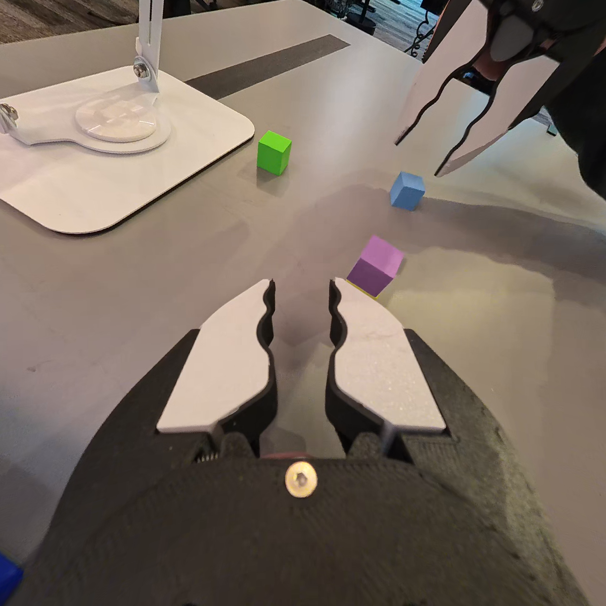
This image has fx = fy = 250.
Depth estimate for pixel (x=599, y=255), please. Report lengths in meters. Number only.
0.326
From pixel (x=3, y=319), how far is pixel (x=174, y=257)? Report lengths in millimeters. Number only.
97
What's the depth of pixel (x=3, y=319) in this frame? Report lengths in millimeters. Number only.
144
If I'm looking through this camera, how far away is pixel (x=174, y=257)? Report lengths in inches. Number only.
7.4
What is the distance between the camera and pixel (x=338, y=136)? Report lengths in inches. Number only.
12.8
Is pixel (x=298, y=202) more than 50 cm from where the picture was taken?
No.
